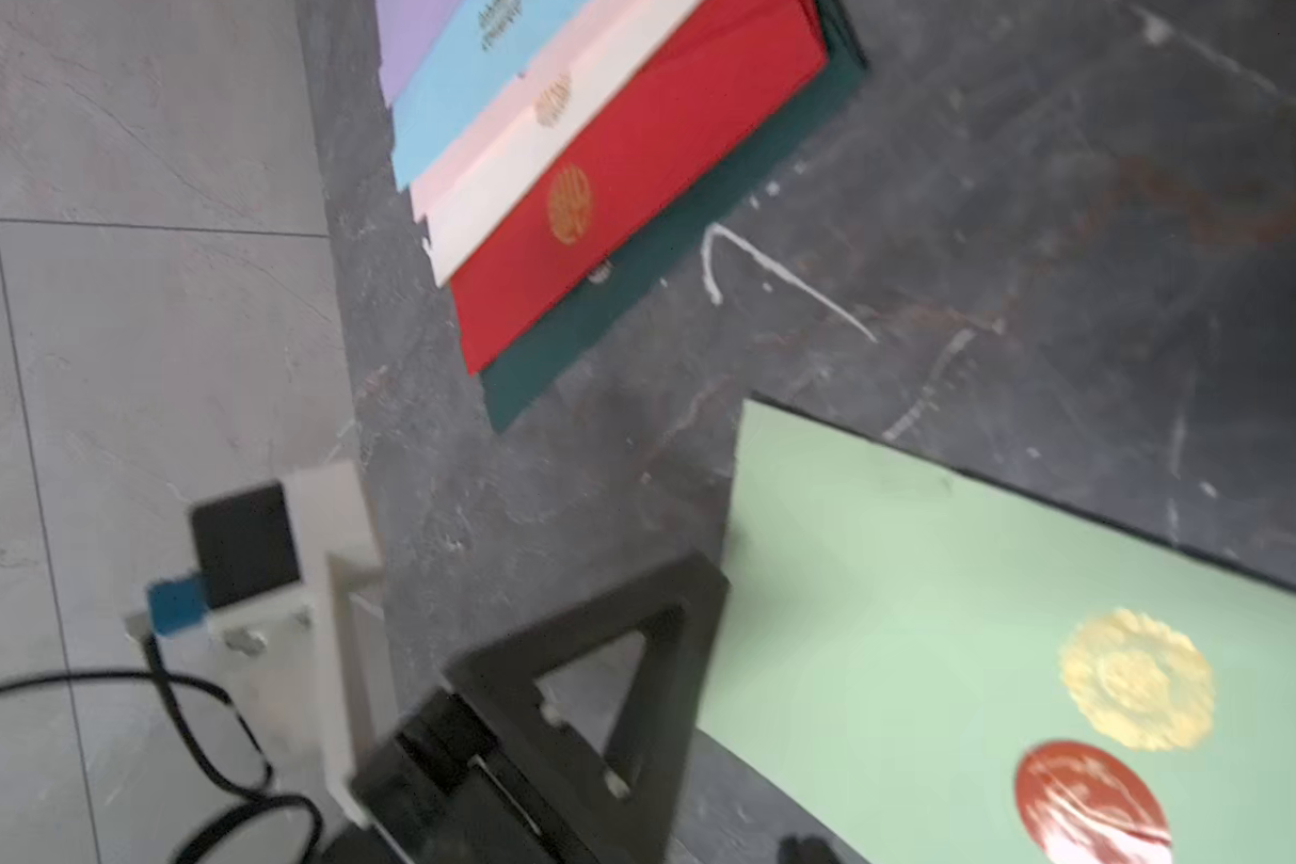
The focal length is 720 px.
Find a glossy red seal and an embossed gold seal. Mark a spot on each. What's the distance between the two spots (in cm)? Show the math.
Glossy red seal: at (1091, 818), depth ≈ 15.6 cm
Embossed gold seal: at (1138, 681), depth ≈ 14.6 cm
Gap in the image plane ≈ 3.1 cm
Depth gap = 15.6 − 14.6 = 1.0 cm
Total distance = √(gap in the image plane² + depth gap²) = √(3.1² + 1.0²) = 3.3 cm
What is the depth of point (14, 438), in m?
0.44
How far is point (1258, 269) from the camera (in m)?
0.12
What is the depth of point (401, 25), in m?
0.35
